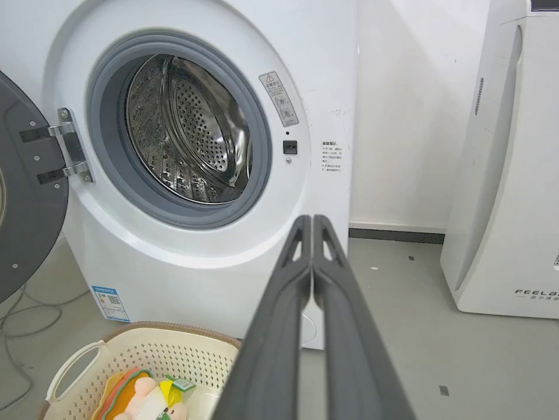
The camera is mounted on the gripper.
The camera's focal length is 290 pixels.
Prompt: For this image, determine the depth of the spot at pixel (236, 329).
Response: About 25.9 inches

Prompt: I'd like the distance from the camera to the spot at pixel (289, 69).
Response: About 15.2 inches

Prompt: the camera and the spot at pixel (131, 227) more than 40 inches apart?
Response: Nope

Prompt: Is the spot at pixel (508, 270) less than 56 inches out from the lens?
Response: Yep

Prompt: does the spot at pixel (147, 206) sit further than 11 inches away from the lens
Response: Yep

Prompt: Give me the depth of the spot at pixel (458, 353).
Response: About 23.9 inches

